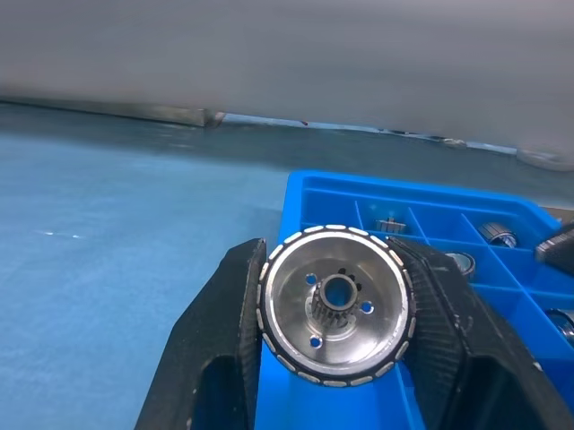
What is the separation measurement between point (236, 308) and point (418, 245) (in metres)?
0.049

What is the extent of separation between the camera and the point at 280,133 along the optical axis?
0.643 metres

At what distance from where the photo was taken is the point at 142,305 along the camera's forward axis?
23.5cm

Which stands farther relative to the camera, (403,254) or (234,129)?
(234,129)

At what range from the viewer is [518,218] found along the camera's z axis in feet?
1.053

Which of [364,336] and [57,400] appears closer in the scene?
[364,336]

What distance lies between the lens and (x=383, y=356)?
0.076 meters

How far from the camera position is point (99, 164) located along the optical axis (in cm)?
44.0

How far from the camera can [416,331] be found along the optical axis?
0.257 ft

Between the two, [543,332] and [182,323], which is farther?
[543,332]

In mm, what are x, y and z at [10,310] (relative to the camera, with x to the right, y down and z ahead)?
(-176, 60, 218)

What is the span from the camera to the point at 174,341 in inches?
2.52

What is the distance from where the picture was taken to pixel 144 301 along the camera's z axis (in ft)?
0.781

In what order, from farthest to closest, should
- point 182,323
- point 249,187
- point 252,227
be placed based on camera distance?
1. point 249,187
2. point 252,227
3. point 182,323

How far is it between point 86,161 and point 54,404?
35.0 cm

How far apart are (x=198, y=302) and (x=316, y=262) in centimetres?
3.1

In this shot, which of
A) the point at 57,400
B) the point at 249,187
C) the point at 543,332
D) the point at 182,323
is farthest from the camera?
the point at 249,187

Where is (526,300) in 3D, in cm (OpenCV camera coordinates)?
(16.0, 5.7, 23.3)

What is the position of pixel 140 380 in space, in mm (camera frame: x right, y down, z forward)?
(-79, 88, 186)

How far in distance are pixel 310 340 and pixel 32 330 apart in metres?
0.206

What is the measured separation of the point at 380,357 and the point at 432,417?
0.57 inches

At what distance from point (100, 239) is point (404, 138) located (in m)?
0.582

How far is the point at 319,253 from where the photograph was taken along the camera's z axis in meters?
0.088
